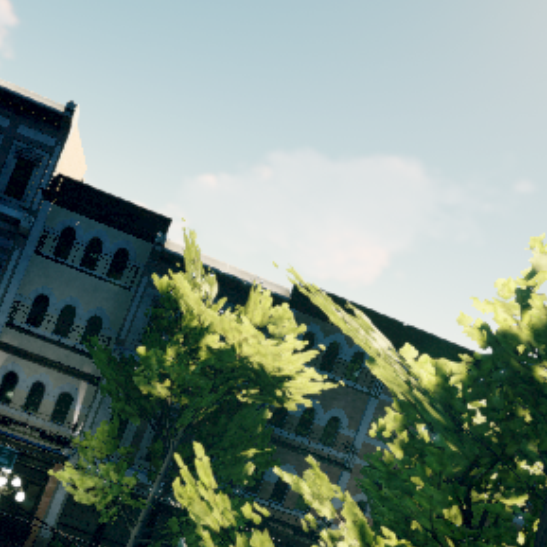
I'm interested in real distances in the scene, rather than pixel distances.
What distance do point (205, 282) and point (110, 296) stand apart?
4522 mm

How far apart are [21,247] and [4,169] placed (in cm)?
271

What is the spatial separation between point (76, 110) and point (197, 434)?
37.1ft

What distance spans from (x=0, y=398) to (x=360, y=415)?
41.1 ft

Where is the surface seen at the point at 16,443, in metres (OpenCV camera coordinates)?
(-8.62, 5.70, 18.92)

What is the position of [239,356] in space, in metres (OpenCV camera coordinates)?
(-0.90, 2.03, 14.54)

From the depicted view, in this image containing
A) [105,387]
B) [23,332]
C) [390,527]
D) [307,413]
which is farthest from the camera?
[307,413]

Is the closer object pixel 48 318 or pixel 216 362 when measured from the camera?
pixel 216 362

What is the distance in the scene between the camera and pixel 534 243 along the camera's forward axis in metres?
7.20

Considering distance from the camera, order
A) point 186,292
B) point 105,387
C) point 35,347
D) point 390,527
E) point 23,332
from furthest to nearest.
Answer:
1. point 35,347
2. point 23,332
3. point 105,387
4. point 186,292
5. point 390,527

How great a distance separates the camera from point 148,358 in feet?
50.2

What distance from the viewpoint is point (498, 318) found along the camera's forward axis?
5402mm

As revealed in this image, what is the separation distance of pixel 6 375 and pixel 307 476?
16212 millimetres

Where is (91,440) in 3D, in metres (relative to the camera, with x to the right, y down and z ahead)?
(-5.39, 4.92, 17.01)

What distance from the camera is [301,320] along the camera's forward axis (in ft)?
72.1

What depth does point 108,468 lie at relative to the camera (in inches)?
581

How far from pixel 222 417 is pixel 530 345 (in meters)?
14.2

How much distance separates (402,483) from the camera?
16.2ft

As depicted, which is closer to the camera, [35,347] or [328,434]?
[35,347]

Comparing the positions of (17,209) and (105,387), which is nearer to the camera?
(105,387)

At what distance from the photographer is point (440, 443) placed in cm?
458

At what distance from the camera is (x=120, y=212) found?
20.5 meters

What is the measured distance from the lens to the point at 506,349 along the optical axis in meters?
5.62
